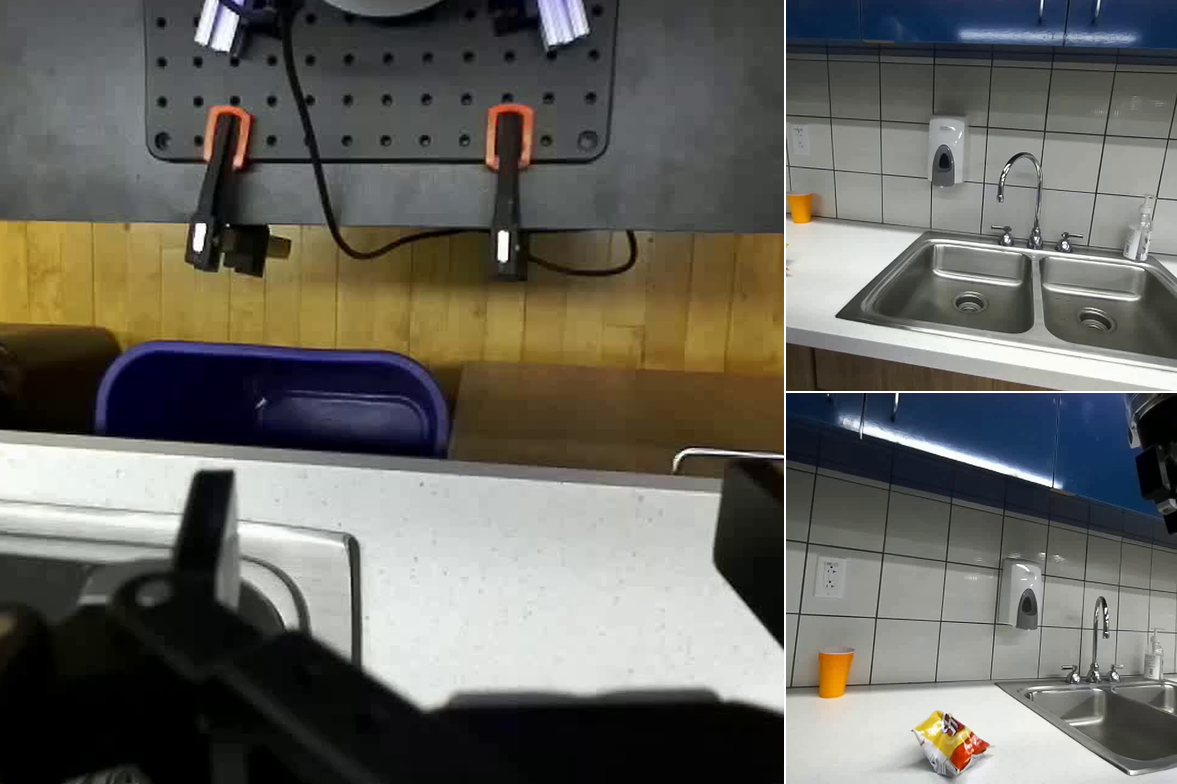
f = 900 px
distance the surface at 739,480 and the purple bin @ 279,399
1.144 metres
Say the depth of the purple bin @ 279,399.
1.279 metres
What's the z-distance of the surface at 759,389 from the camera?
1.203 metres
